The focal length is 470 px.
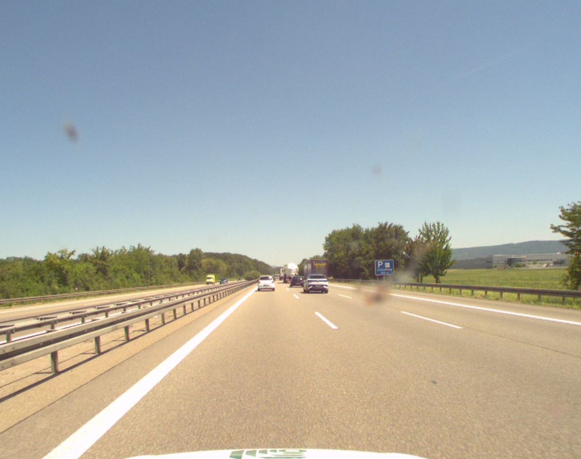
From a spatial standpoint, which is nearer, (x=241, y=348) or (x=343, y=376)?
(x=343, y=376)

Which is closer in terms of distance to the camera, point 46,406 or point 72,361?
point 46,406

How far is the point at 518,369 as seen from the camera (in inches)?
298

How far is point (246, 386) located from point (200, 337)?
5572 millimetres

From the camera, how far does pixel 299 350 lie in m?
9.39

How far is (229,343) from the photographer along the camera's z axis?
10405 mm

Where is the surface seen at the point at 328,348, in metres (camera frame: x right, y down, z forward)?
(0.75, 2.42, 9.59)

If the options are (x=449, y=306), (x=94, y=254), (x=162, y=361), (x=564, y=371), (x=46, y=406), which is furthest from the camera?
(x=94, y=254)

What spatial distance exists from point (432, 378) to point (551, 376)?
70.5 inches

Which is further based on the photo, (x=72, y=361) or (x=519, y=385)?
(x=72, y=361)

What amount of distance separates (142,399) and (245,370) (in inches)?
85.2

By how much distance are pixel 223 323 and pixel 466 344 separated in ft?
25.0

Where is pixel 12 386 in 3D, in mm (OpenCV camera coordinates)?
(-4148, 2292, 6594)

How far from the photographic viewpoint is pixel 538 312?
18305 millimetres

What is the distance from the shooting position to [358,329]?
1312cm

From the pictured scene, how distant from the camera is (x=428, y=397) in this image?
5.75 m

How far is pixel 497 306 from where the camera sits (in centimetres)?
2148

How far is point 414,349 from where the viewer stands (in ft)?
31.1

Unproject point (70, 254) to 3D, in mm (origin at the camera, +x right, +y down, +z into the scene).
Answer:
(-28204, 3156, 58388)

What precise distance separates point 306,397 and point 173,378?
2.20 m

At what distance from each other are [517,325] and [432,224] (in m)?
44.6

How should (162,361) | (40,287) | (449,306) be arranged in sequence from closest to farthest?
(162,361), (449,306), (40,287)

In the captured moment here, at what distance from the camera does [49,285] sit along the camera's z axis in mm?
52660
